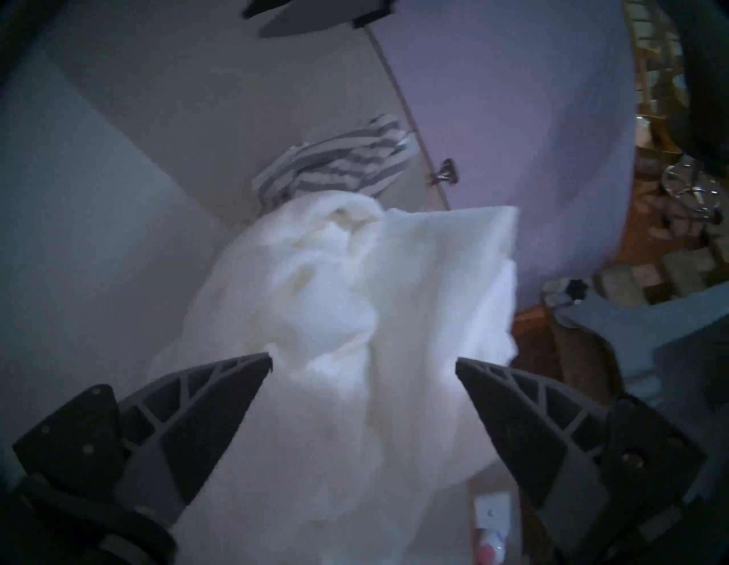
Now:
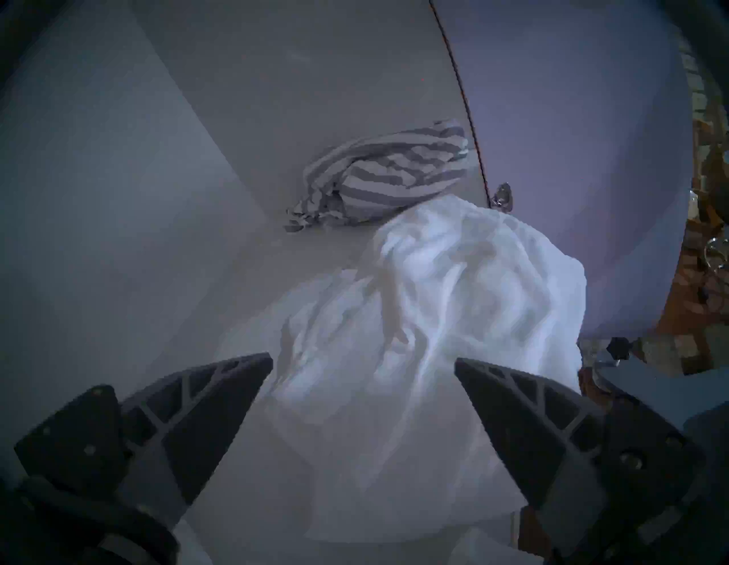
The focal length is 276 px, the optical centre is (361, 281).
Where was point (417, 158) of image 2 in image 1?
[359, 159]
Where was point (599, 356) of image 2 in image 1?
[559, 297]
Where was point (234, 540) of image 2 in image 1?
[275, 532]
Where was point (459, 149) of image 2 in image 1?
[397, 142]
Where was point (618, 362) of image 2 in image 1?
[576, 302]
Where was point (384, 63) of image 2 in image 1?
[310, 62]
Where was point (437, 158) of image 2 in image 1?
[377, 156]
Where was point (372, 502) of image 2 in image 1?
[366, 486]
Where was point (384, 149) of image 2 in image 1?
[325, 157]
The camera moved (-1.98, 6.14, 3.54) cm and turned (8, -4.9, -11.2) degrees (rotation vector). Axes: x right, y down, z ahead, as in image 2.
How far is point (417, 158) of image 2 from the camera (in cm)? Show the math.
Match in image 1: (359, 159)
Lens distortion: small
Without the rotation = (359, 159) rotated by (-8, 4.9, 11.2) degrees = (401, 206)
Disparity in y = 206 - 158 = 48 px
Pixels from centre = 206 - 281 = -75 px
Depth = (focal length × move down - pixels from centre × move ahead) / disparity = (276 × 6.14 - (-75) × 3.54) / 48 = (1694.64 - (-265.5)) / 48 = 1960.14 / 48 = 40.8 cm
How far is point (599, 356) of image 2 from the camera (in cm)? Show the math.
Match in image 1: (559, 297)
Lens distortion: too large to triangulate
Depth by eye ≈ 63.9 cm
